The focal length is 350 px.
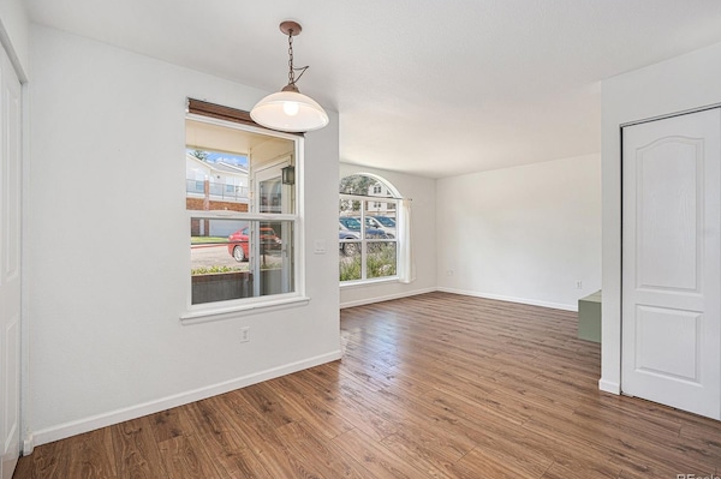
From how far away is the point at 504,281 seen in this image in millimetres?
6617

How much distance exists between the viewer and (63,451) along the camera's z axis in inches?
84.7

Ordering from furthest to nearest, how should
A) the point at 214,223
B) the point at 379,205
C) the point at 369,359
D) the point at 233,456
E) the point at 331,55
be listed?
the point at 379,205
the point at 369,359
the point at 214,223
the point at 331,55
the point at 233,456

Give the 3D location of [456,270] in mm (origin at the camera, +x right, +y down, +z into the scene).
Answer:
(2049, 663, 7436)

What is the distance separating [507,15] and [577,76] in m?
1.17

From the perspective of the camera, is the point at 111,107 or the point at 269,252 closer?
the point at 111,107

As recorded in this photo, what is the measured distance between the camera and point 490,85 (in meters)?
2.95

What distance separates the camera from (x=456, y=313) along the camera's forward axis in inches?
221

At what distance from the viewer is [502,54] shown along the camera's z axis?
245cm

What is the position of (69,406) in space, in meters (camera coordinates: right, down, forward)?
(-1.86, 1.06, 2.31)

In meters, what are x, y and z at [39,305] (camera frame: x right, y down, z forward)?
(-1.96, 0.40, 2.21)

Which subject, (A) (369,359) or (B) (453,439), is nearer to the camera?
(B) (453,439)

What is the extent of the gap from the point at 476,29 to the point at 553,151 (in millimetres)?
3789

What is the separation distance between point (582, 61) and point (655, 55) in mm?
475

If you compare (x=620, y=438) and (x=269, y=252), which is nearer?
(x=620, y=438)

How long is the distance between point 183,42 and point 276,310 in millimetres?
2172

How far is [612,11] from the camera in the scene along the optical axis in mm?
1950

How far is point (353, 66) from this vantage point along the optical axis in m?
2.64

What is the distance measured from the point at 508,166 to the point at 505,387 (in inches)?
178

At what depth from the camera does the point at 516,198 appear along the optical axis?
21.0ft

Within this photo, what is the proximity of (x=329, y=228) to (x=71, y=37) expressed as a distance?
2327 mm

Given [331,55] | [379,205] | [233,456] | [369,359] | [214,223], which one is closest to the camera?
[233,456]

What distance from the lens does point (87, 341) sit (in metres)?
2.35
